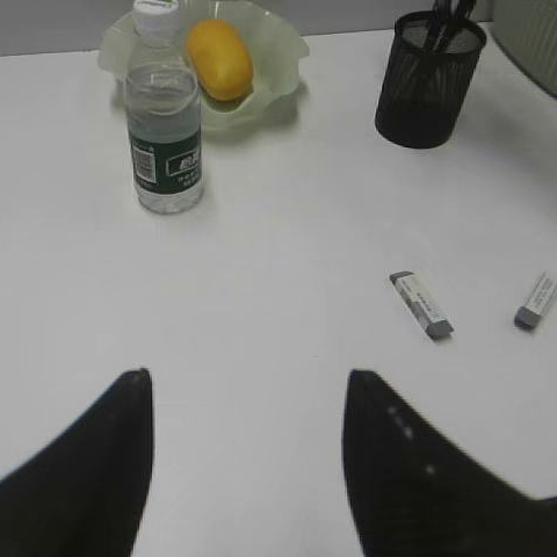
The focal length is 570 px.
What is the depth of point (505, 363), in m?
0.399
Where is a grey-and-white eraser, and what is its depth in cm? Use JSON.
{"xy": [532, 312], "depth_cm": 41.7}
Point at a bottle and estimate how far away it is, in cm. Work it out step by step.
Location: (160, 87)
Edges: (126, 107), (200, 105)
Apparent size = sqrt((200 - 126)**2 + (107 - 105)**2) = 74 px
True size ~ 5.5 cm
Depth = focal length * true size / apparent size = 570 * 5.5 / 74 = 42.4 cm
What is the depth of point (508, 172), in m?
0.540
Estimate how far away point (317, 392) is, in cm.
37.9
